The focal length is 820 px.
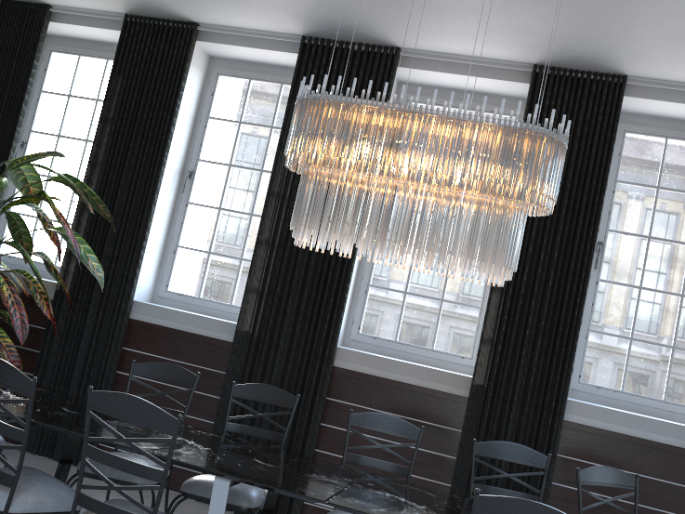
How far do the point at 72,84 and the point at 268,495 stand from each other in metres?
4.17

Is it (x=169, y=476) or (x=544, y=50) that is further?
(x=544, y=50)

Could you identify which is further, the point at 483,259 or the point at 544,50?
the point at 544,50

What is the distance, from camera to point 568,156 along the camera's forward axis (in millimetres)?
5292

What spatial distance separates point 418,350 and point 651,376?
1534 millimetres

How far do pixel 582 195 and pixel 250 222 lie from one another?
2.42 metres

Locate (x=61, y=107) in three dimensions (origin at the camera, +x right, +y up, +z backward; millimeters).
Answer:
(-2317, 1236, -6758)

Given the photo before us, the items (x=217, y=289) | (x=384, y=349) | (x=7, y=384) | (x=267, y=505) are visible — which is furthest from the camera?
(x=217, y=289)

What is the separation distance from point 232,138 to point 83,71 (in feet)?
4.87

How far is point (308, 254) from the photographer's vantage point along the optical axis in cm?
563

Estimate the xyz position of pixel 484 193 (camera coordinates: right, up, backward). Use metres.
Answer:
(0.60, 0.27, -3.47)

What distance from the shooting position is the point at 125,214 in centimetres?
597

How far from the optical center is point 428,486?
532cm

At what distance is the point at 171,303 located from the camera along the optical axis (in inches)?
247

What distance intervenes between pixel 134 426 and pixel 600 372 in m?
3.13

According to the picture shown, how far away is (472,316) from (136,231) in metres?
2.48

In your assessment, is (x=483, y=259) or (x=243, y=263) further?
(x=243, y=263)

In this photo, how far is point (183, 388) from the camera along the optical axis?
5.80 metres

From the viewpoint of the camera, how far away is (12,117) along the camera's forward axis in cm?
635

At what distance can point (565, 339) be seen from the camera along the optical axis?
515 centimetres

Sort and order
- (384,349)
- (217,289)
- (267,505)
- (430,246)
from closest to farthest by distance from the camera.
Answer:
(430,246) < (267,505) < (384,349) < (217,289)

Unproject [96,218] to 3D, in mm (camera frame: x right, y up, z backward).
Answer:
(-1813, 281, -6052)

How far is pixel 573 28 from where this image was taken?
4.70 m
